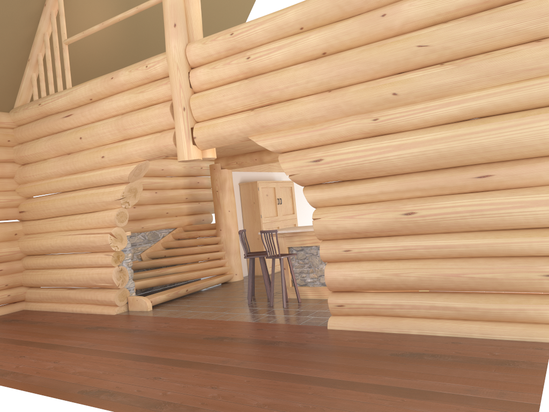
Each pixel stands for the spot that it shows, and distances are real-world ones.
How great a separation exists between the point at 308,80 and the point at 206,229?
21.2 ft

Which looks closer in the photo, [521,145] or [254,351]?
[521,145]

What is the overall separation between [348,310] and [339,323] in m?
0.21

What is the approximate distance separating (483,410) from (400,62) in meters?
3.96

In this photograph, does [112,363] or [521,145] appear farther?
[112,363]

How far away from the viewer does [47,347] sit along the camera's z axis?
692 cm

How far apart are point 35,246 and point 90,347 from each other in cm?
440

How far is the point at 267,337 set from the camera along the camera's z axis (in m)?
6.24

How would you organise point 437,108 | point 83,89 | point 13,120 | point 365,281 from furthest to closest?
point 13,120
point 83,89
point 365,281
point 437,108

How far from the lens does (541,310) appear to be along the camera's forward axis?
199 inches

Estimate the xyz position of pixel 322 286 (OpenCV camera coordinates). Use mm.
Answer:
(854, 1427, 8463)

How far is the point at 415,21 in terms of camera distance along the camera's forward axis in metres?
5.74

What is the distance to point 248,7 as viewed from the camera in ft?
46.2

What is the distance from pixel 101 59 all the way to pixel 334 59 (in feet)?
24.5

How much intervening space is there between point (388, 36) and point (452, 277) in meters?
3.07

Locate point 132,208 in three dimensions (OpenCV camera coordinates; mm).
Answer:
(-3276, 56, 10942)

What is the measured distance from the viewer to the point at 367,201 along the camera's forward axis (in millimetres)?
6226

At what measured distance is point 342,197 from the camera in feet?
20.8

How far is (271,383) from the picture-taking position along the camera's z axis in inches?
181

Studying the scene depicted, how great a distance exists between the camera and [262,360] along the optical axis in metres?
5.34

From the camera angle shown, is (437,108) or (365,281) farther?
(365,281)

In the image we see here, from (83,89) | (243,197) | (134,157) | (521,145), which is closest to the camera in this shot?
(521,145)

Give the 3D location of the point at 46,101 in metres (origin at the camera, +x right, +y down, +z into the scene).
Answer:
(-4.71, -2.16, 9.82)
